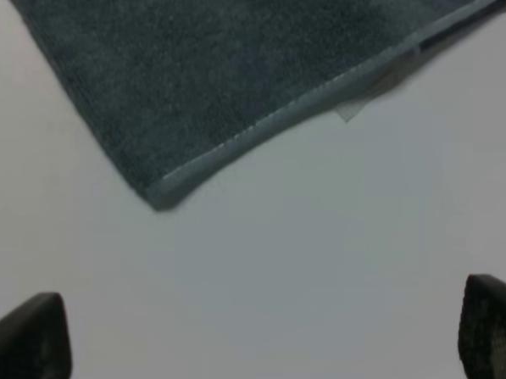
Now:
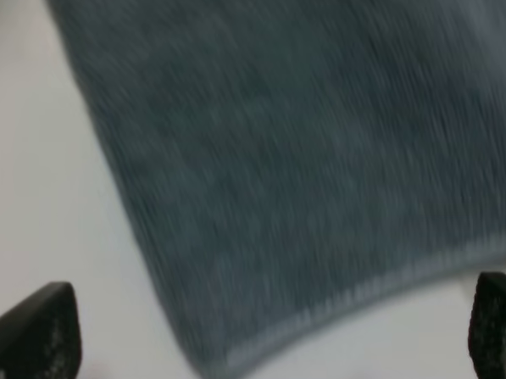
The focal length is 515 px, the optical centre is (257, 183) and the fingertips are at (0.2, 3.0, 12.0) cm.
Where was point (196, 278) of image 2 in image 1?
[128, 126]
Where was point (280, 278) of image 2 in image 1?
[196, 120]
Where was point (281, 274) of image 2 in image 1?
[196, 117]
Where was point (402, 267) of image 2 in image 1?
[288, 101]
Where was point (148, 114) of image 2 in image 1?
[69, 13]
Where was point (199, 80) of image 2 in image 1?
out of view
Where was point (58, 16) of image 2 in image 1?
out of view
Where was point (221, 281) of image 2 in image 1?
[149, 127]
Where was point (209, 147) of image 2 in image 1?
[121, 31]
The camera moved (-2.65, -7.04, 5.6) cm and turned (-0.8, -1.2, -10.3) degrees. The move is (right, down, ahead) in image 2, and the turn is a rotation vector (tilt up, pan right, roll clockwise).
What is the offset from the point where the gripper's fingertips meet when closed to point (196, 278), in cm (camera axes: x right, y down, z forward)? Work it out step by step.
In image 1: (128, 126)
Lens distortion: small
With the camera's turn undone = (128, 126) rotated by (0.8, 1.2, 10.3) degrees = (152, 98)
Parallax in y = 98 − 278 = -180 px
Pixels from centre = 98 − 183 = -85 px
Depth = (focal length × move down − pixels from centre × move ahead) ÷ parallax = (515 × (-7.04) − (-85) × 5.6) ÷ (-180) = (-3625.6 − (-476)) ÷ (-180) = -3149.6 ÷ (-180) = 17.5 cm
Right of the camera = (x − centre x) × depth ÷ focal length = (196 − 257) × 17.5 ÷ 515 = -2.1 cm
Down from the camera = (y − centre y) × depth ÷ focal length = (278 − 183) × 17.5 ÷ 515 = 3.2 cm
From the fingertips = (right, down, depth) − fingertips = (-2.1, 3.2, 17.5) − (0.2, 3.0, 12.0) = (-2.3, 0.2, 5.5) cm
Between the fingers? no
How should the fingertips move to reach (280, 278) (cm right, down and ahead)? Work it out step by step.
In image 1: (196, 120)
Lens distortion: small
With the camera's turn undone = (196, 120) rotated by (0.8, 1.2, 10.3) degrees = (220, 104)
Parallax in y = 104 − 278 = -174 px
Pixels from centre = 104 − 183 = -79 px
Depth = (focal length × move down − pixels from centre × move ahead) ÷ parallax = (515 × (-7.04) − (-79) × 5.6) ÷ (-174) = (-3625.6 − (-442.4)) ÷ (-174) = -3183.2 ÷ (-174) = 18.3 cm
Right of the camera = (x − centre x) × depth ÷ focal length = (280 − 257) × 18.3 ÷ 515 = 0.8 cm
Down from the camera = (y − centre y) × depth ÷ focal length = (278 − 183) × 18.3 ÷ 515 = 3.4 cm
From the fingertips = (right, down, depth) − fingertips = (0.8, 3.4, 18.3) − (0.2, 3.0, 12.0) = (0.6, 0.4, 6.3) cm
Between the fingers? no
